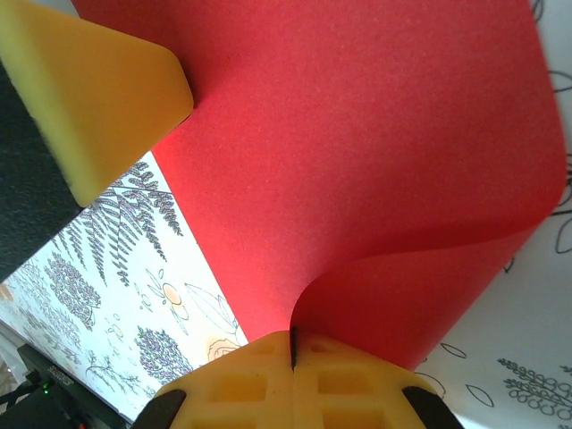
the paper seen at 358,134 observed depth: 6.7 cm
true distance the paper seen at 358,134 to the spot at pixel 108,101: 4.6 cm
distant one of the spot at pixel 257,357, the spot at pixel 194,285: the spot at pixel 194,285
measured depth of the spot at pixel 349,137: 6.8 cm
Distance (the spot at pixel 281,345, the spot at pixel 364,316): 2.0 cm
